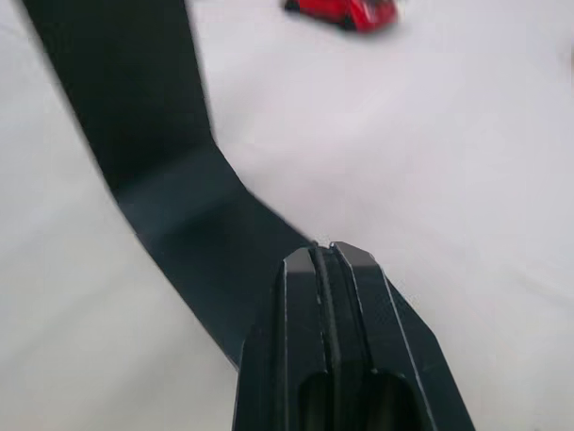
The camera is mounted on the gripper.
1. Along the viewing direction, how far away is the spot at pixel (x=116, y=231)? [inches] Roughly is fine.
Close to 6 in.
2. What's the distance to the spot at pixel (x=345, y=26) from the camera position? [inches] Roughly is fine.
11 in or so.
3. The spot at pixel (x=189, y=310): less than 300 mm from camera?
Yep
